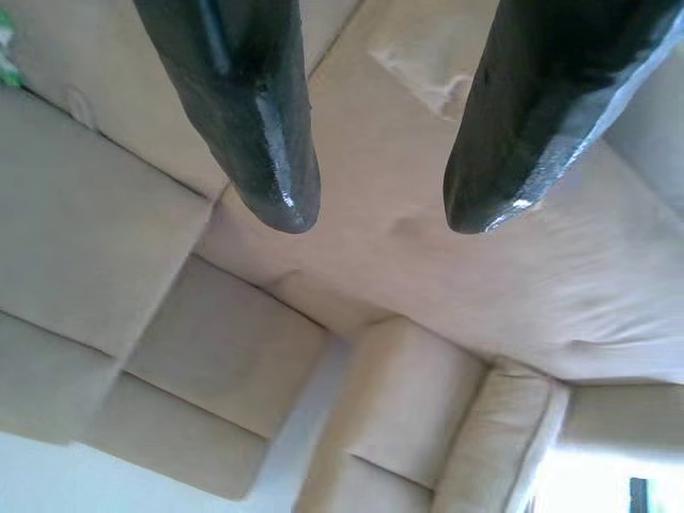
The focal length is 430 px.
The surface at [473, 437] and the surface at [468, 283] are 35 centimetres apart.
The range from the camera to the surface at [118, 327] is 91 centimetres.
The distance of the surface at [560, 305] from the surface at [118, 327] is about 90 centimetres.
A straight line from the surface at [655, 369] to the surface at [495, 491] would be 40 centimetres long.
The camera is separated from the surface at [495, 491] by 87 centimetres.
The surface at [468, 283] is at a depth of 86 centimetres.
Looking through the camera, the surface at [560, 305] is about 83 centimetres away.
